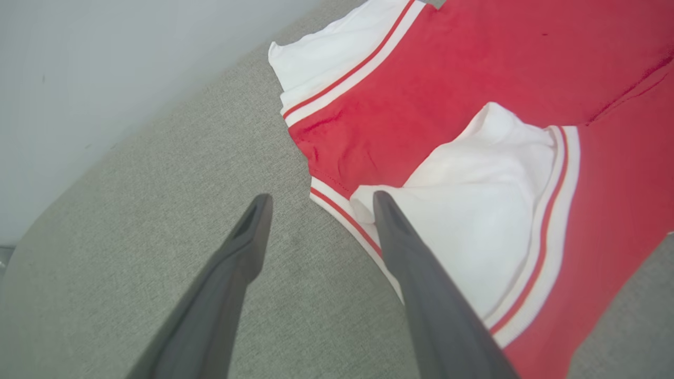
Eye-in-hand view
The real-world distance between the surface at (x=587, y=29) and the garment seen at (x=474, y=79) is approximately 10.9 centimeters.
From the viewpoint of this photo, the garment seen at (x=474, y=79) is 20.8 centimeters away.
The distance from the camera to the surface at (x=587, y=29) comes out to 20.5 centimeters.
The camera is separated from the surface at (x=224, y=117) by 26.2 centimeters.
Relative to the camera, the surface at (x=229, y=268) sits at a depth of 7.2 centimeters.
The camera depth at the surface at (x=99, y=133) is 40.6 centimeters.
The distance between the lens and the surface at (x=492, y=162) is 17.3 centimeters.
